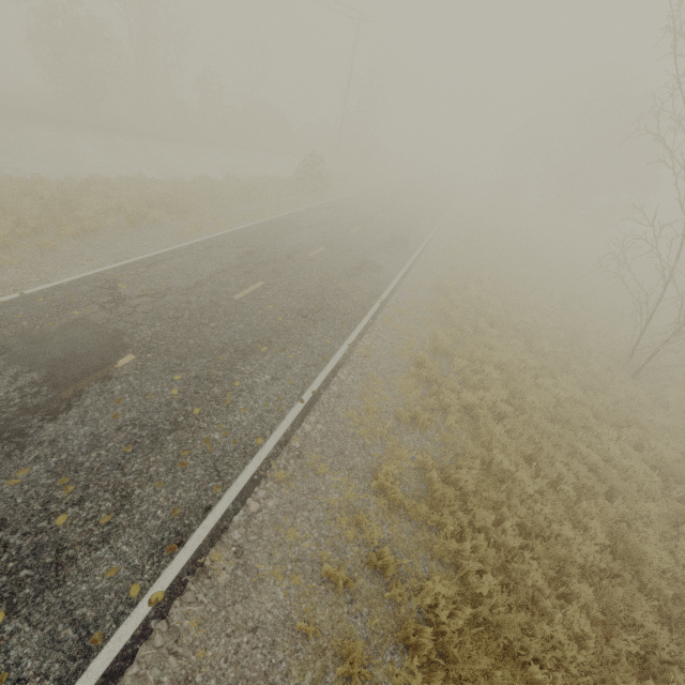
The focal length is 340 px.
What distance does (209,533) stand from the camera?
5.20 meters

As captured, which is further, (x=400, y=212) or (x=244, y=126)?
(x=244, y=126)

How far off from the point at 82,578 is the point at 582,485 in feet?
33.3

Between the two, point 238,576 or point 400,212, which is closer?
point 238,576

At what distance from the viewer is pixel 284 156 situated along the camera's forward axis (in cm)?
3494

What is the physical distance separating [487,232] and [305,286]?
22.2 metres

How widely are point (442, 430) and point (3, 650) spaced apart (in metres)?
7.84

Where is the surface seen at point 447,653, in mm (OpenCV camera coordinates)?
(1507, 4443, 4895)

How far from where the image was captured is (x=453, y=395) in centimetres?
912

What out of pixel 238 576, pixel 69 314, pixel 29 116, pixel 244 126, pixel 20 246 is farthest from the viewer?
pixel 244 126

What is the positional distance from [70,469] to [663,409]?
17.4m

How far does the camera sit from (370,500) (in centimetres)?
649

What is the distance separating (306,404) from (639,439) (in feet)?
33.6

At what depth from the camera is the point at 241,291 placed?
10.7 meters

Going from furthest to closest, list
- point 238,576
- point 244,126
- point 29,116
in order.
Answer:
point 244,126
point 29,116
point 238,576

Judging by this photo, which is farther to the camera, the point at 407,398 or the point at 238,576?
the point at 407,398

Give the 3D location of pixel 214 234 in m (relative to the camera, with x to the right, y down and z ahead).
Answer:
(-5.22, -4.39, 13.98)

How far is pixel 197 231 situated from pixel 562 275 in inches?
935

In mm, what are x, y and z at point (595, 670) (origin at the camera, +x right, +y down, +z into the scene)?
(3857, 4999, 5219)

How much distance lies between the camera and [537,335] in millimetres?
14016

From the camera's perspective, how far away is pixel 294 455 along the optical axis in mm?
6820

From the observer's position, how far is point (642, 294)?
81.7ft

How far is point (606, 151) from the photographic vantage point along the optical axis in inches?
1347
